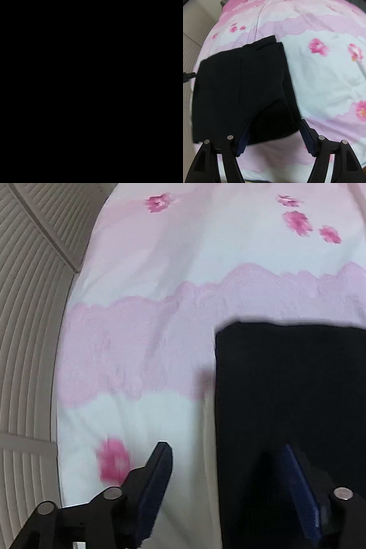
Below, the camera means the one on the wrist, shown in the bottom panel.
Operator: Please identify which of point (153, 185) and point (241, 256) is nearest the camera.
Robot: Point (241, 256)
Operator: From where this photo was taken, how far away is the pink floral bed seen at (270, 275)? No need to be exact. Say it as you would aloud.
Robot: Eleven inches
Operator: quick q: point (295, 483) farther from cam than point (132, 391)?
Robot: Nope
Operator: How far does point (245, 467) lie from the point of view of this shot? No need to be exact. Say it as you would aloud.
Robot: Five inches
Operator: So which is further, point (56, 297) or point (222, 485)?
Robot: Point (56, 297)
